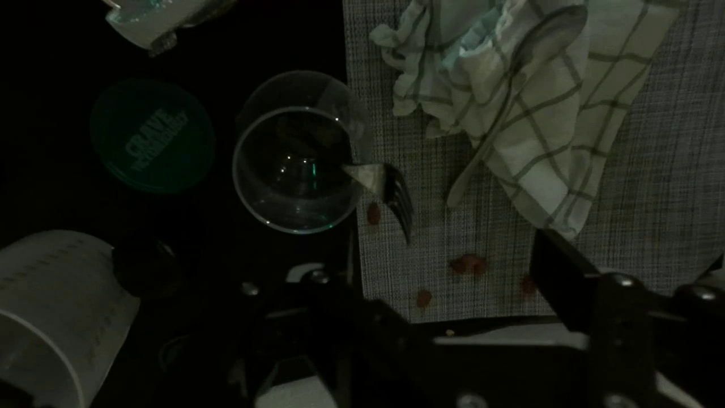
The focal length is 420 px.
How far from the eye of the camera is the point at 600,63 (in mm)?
277

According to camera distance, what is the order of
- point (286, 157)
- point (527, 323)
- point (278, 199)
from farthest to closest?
point (527, 323), point (286, 157), point (278, 199)

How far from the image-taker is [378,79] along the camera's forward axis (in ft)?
1.015

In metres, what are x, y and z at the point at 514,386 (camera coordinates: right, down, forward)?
(0.030, 0.036, 0.084)

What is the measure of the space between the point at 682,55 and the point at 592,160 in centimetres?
10.2

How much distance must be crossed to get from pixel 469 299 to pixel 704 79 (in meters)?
0.265

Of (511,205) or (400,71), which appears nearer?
(400,71)

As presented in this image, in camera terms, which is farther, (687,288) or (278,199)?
(278,199)

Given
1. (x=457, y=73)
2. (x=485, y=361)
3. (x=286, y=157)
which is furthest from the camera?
(x=286, y=157)

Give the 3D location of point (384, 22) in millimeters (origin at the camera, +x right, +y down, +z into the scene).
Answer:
(14, -130, 295)

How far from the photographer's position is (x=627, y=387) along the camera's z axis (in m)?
0.073

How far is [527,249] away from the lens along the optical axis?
1.259 ft

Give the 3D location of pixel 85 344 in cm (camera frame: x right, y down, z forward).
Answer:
(-17.1, 8.5, 25.6)

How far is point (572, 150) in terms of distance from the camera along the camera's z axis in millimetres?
335

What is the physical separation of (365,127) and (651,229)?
28.0 cm

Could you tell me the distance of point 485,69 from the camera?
247mm

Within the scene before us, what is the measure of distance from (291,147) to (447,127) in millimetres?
116

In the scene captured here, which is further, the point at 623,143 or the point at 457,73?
the point at 623,143

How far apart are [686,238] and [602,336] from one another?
37.9 centimetres

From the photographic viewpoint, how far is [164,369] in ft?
1.306

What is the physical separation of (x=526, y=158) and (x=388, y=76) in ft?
0.393

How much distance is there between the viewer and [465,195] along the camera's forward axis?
35.6 centimetres

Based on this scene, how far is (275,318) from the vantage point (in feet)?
0.361
